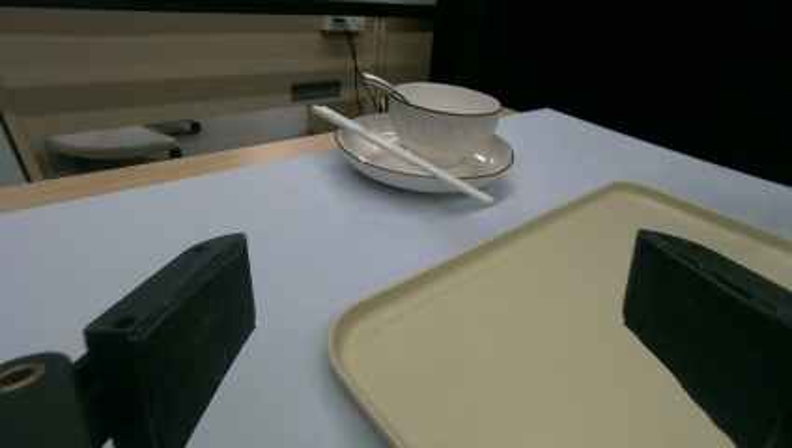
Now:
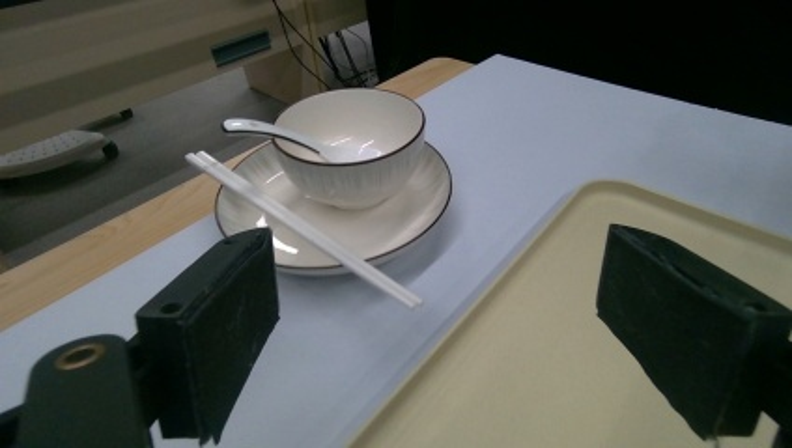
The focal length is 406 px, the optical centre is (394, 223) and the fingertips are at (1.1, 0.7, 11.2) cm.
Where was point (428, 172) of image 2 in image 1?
[493, 154]
